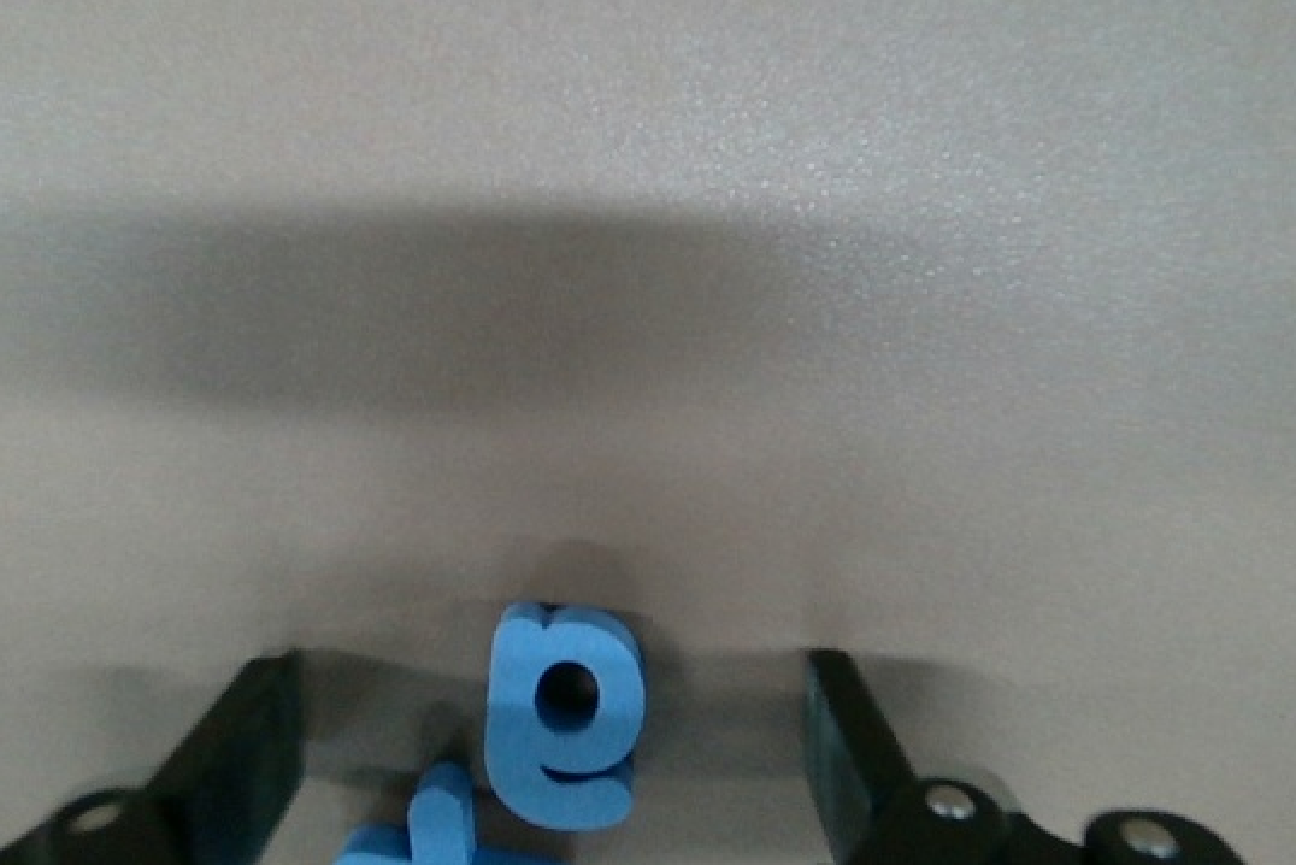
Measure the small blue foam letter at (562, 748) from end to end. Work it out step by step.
Physical size: about 3.4 cm
Opposite edges: (557, 830), (573, 608)
Apparent size = sqrt((573 - 557)^2 + (830 - 608)^2) = 223 px
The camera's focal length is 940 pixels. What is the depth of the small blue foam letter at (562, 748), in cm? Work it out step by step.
Distance = focal length * physical size / apparent size = 940 * 3.4 / 223 = 14.3 cm
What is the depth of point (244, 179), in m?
0.139
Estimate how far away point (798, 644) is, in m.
0.143
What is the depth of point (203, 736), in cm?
12.5
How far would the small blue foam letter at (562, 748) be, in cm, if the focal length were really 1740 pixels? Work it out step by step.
Distance = focal length * physical size / apparent size = 1740 * 3.4 / 223 = 26.5 cm
